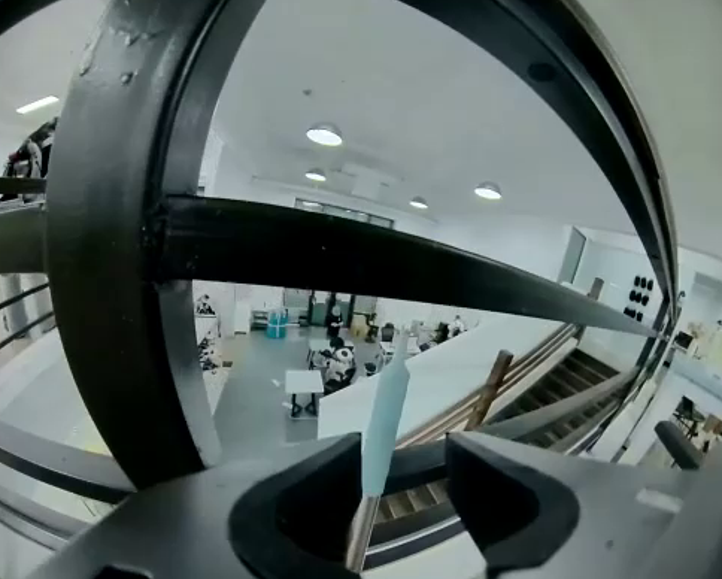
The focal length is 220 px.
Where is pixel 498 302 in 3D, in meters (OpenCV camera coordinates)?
(0.089, 0.006, 0.130)

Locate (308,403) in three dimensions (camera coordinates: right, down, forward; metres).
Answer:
(-1.057, 2.115, 3.946)

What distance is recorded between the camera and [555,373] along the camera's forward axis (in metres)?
2.684

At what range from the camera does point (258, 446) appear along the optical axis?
9.808 feet

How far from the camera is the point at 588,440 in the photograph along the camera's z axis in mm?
515

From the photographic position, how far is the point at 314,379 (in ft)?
13.261

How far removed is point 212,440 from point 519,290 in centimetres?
21.5

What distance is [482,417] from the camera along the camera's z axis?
2.446 m

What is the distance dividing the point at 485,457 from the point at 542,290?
0.469ft

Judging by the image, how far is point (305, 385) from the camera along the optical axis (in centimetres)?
386.5

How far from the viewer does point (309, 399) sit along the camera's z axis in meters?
3.981

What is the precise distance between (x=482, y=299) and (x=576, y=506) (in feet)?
0.381

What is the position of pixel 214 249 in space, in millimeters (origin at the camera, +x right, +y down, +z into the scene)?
(-57, -16, 84)

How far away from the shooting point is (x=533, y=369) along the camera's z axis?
257.0 centimetres

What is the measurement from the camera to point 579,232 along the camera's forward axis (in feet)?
12.204
